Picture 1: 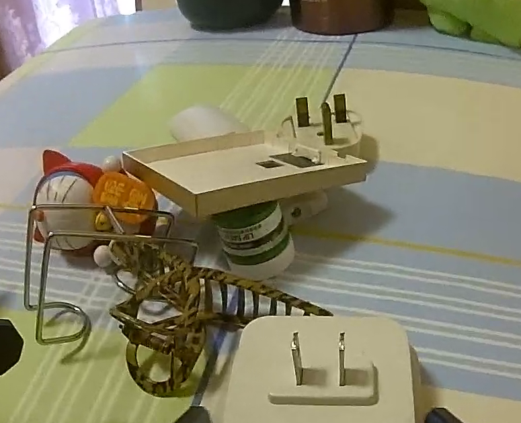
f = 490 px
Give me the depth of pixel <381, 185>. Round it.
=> Depth: 0.27 m.
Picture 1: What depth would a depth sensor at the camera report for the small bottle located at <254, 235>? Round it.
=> Maybe 0.21 m.
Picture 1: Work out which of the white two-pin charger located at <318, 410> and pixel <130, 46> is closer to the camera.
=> It looks like the white two-pin charger located at <318, 410> is nearer.
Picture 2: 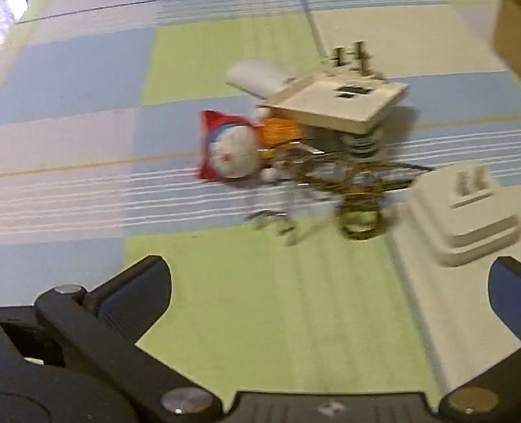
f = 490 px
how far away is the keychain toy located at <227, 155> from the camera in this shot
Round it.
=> Around 0.33 m.
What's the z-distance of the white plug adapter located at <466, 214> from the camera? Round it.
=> Estimated at 0.29 m.
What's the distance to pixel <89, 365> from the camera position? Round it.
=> Around 0.08 m.
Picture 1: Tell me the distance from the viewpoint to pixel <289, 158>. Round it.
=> 0.26 m from the camera.
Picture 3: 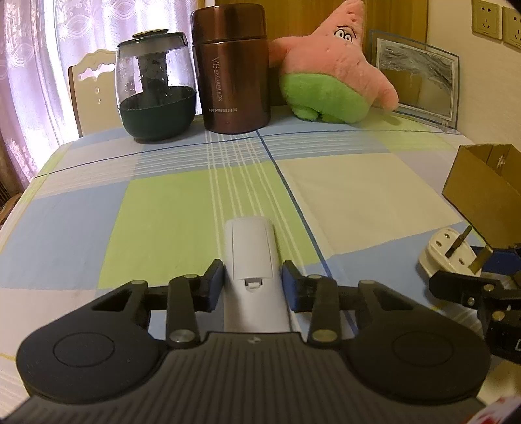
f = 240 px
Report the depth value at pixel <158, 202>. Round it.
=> Maybe 0.23 m.
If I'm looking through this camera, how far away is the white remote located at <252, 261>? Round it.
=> I'd estimate 0.15 m.
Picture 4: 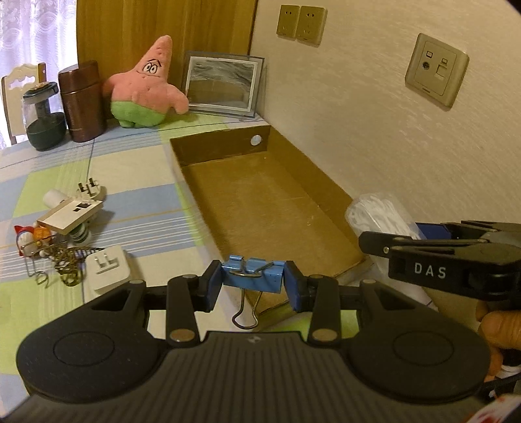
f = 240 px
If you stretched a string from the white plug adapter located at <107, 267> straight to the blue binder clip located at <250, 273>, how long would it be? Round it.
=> About 0.21 m.
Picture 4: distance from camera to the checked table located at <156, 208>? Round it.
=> About 0.38 m.
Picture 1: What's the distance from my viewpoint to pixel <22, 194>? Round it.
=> I'd estimate 0.31 m.
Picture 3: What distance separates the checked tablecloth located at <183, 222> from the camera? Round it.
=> 0.21 m.
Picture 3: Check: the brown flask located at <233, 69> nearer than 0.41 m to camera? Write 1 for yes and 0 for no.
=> 1
